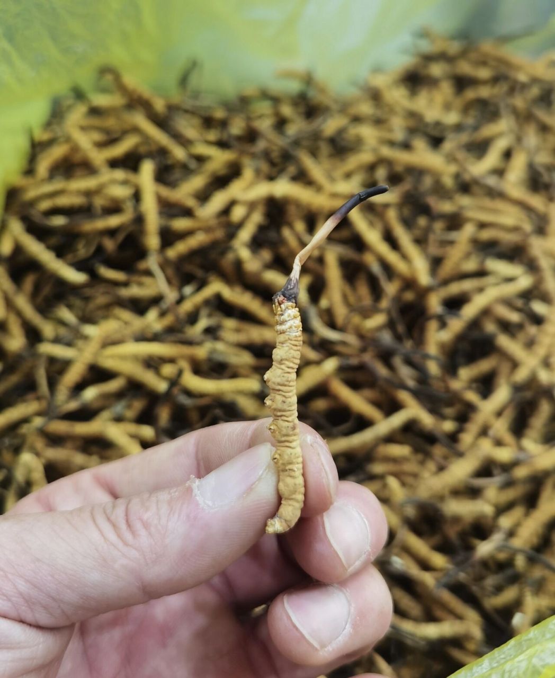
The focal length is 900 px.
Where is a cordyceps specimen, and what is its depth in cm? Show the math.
Pixel: (288, 373)
Edges: (269, 533), (356, 194)
Size in the image = sqrt((356 - 269)**2 + (533 - 194)**2) = 350 px
True size ~ 6.9 cm
Distance = focal length * true size / size in the image = 900 * 6.9 / 350 = 17.7 cm
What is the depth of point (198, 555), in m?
0.188
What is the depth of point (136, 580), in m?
0.186
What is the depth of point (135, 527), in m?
0.184
